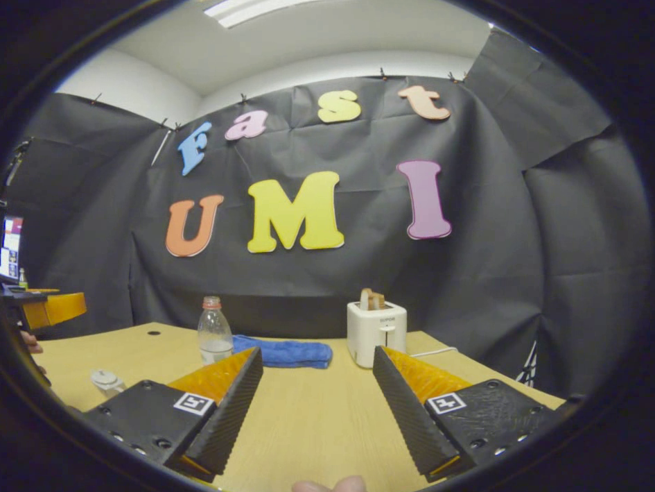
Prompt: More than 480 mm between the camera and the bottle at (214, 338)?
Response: No.

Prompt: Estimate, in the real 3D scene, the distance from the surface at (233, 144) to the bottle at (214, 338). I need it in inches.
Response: Looks like 41.8 in.

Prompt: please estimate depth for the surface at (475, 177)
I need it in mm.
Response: 636 mm from the camera.

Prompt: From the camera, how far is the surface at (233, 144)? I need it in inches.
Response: Close to 38.2 in.

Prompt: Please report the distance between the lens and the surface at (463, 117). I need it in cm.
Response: 67.8 cm, roughly.

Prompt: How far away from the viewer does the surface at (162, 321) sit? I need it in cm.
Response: Estimated at 82.1 cm.

